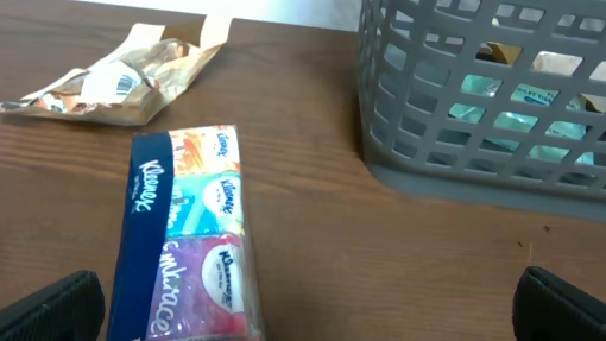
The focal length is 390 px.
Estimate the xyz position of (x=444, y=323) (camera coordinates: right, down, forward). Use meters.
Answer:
(0.092, 0.100, 0.258)

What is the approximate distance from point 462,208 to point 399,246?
0.262 feet

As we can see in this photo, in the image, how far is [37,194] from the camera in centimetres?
28.1

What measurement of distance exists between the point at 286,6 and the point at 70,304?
557mm

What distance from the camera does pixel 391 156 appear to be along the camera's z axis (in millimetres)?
308

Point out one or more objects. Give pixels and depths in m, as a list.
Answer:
- pack [189, 253]: 0.195 m

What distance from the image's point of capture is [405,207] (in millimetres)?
331

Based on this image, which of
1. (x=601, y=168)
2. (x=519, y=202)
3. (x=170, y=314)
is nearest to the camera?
(x=170, y=314)

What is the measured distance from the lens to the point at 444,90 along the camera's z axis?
25.3 cm

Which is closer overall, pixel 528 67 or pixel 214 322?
pixel 214 322

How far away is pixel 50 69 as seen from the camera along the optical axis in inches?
15.83

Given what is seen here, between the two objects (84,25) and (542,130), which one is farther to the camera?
(84,25)

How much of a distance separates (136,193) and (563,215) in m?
0.352

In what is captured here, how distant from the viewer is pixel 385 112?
0.294 m

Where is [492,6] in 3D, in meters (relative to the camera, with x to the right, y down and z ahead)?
(0.102, -0.089, 0.209)

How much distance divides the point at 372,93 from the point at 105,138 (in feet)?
0.776

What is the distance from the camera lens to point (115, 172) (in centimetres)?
30.9

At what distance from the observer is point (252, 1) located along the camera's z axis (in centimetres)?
55.8
